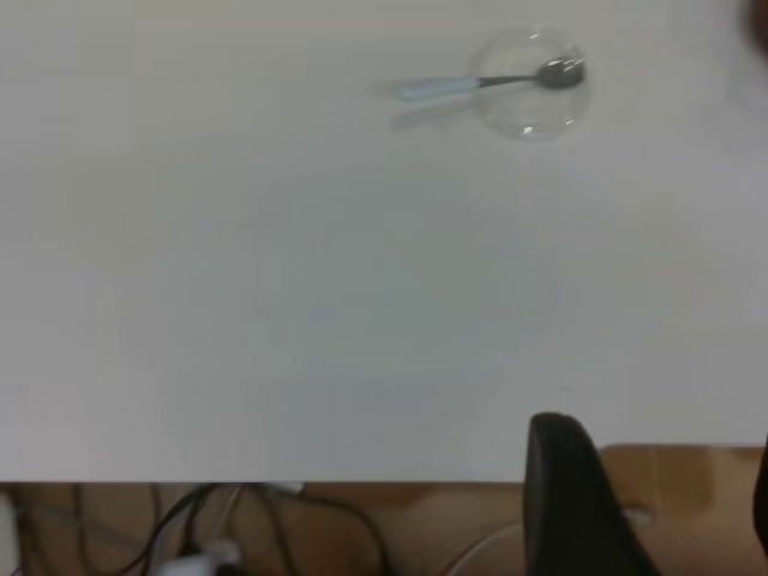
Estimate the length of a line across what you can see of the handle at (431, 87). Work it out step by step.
Actual size ≈ 5.8 cm
Opposite edges: (399, 93), (477, 80)
Apparent size = √((477 - 399)² + (93 - 80)²) = 79 px
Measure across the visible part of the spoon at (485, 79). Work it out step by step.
Actual size ≈ 13.2 cm
Opposite edges: (402, 86), (584, 71)
Apparent size = √((584 - 402)² + (86 - 71)²) = 183 px
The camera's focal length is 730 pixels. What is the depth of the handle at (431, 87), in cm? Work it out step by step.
Depth = focal length × actual size / apparent size = 730 × 5.8 / 79 = 53.6 cm
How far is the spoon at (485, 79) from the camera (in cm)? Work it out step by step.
Depth = focal length × actual size / apparent size = 730 × 13.2 / 183 = 52.7 cm
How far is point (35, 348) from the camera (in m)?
0.495
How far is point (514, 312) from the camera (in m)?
0.497
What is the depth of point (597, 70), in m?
0.542
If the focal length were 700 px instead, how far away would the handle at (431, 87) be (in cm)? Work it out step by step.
Depth = focal length × actual size / apparent size = 700 × 5.8 / 79 = 51.4 cm
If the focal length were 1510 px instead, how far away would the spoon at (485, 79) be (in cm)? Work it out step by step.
Depth = focal length × actual size / apparent size = 1510 × 13.2 / 183 = 108.9 cm
